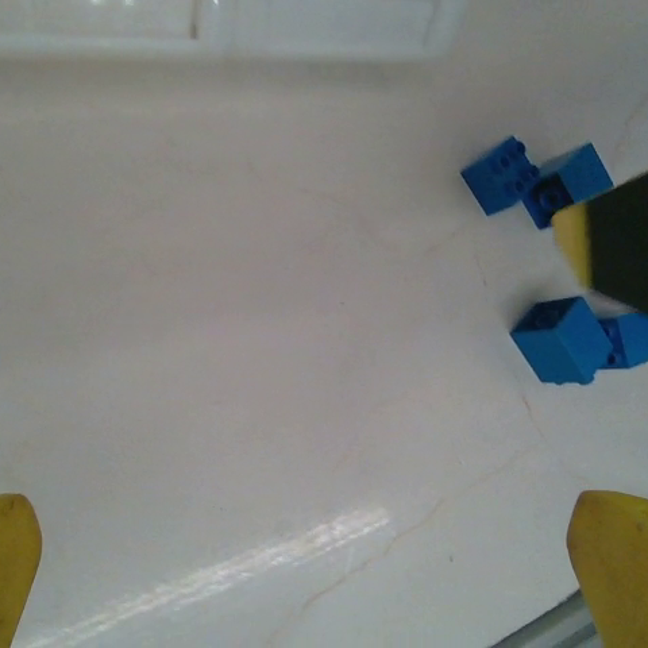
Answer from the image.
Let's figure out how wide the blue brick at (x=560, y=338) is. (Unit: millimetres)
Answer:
42 mm
